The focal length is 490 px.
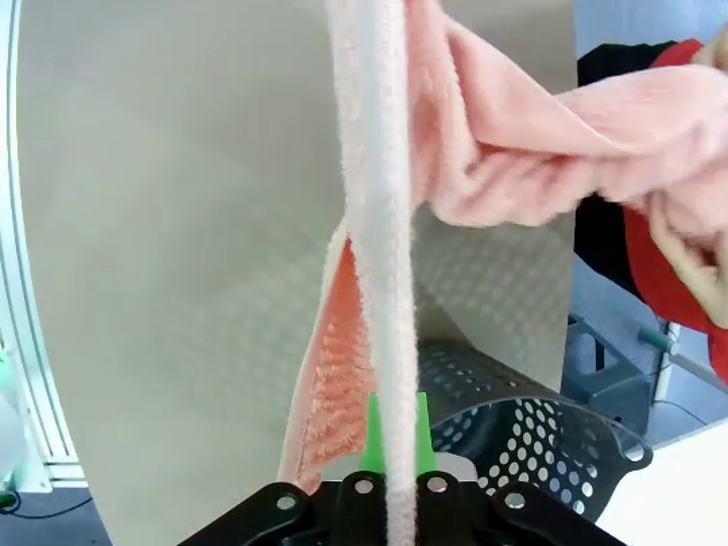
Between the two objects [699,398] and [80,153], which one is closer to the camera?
[80,153]

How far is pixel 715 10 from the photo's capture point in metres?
1.433

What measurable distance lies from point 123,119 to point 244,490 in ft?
1.396

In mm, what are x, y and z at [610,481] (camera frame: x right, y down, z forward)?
(223, 187, 374)

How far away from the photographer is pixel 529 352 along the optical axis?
0.557 m

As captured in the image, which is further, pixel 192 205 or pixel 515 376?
pixel 192 205

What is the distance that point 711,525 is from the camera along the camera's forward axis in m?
0.778

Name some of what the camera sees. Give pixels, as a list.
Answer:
- towel (371, 210)

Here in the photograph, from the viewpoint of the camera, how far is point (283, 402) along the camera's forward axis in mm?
507

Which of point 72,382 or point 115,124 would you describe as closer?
point 115,124

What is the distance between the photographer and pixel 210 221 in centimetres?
45.1

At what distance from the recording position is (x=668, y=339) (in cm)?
166.0

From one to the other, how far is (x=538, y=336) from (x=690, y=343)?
67.81 inches

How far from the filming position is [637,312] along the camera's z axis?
1.705 metres

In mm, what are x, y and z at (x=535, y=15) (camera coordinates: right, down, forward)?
(186, -286, 463)

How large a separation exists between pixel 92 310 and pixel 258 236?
190 millimetres

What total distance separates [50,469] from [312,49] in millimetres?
698

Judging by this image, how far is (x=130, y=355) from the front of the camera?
463mm
